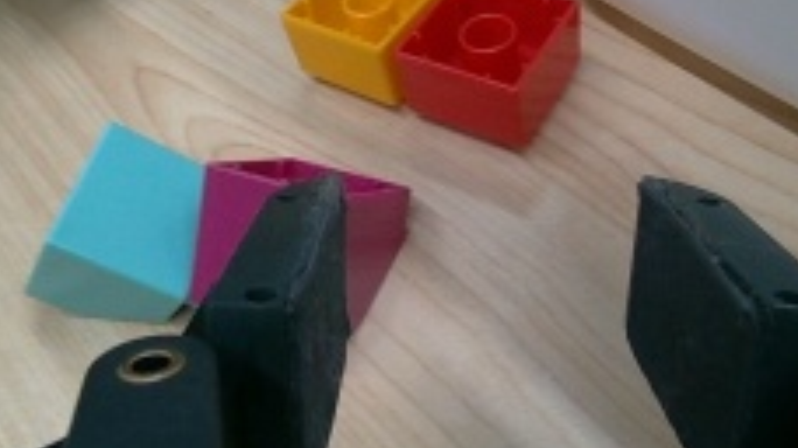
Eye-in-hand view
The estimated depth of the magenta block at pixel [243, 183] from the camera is 145 mm.
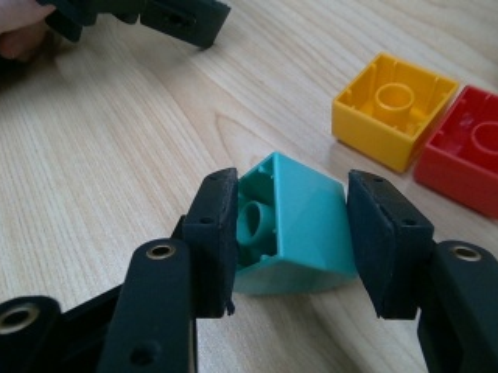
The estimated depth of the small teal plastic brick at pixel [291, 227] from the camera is 81 mm.
